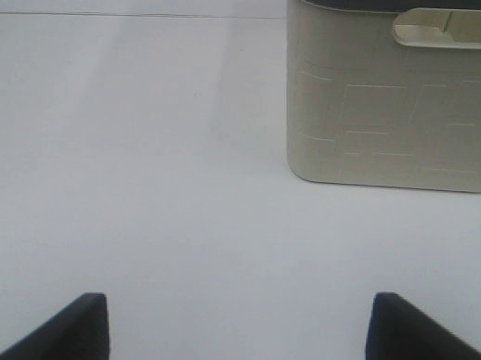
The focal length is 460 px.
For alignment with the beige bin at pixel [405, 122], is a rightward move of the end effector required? Yes
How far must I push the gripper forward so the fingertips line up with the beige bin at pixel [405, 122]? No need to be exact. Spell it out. Two hundred ninety-five millimetres
